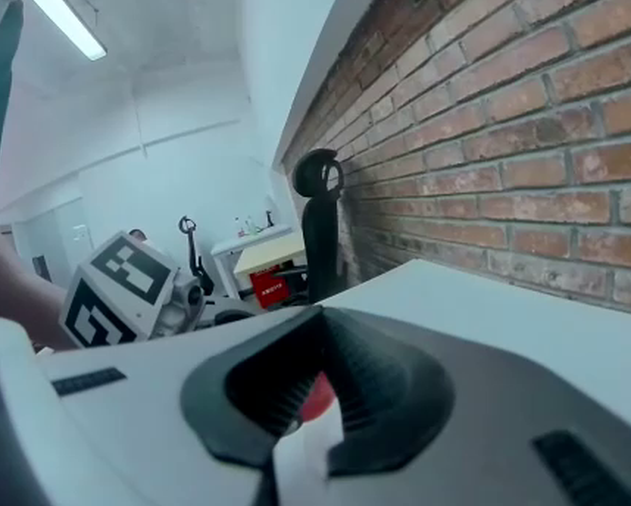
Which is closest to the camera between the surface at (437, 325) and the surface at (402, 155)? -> the surface at (437, 325)
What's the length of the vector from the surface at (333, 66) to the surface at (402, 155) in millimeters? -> 462 millimetres
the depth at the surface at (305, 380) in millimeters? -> 103 millimetres
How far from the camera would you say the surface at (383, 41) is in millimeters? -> 376 millimetres
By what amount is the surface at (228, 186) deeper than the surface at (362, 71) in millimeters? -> 1756 millimetres
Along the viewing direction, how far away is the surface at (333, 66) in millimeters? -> 624 millimetres
